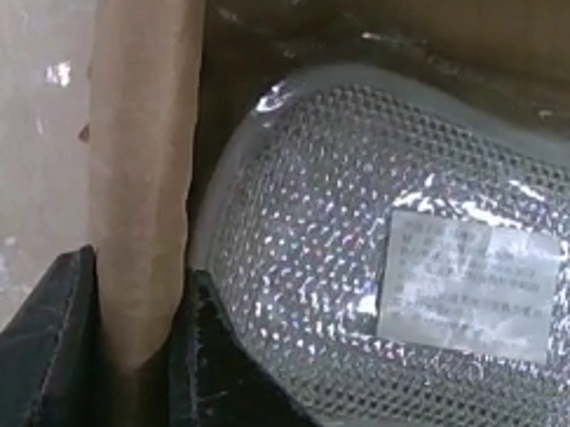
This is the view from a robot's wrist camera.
is the white shipping label located at (467,287) thinner than 2.7 inches across -> yes
From where this photo was taken, how far away is the white shipping label located at (467,287)? Use inches. Use a full sentence. -> The white shipping label located at (467,287) lies at roughly 9 inches from the camera.
